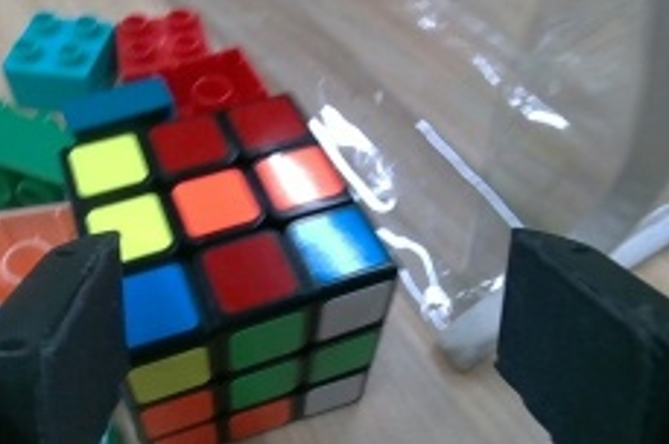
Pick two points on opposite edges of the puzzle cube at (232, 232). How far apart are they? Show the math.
Physical size ≈ 7.5 cm
Edge pixels: (201, 116), (284, 421)
Apparent size = √((284 − 201)² + (421 − 116)²) = 316 px
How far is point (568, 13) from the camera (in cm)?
26.7
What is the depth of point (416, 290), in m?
0.183
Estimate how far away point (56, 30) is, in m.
0.228
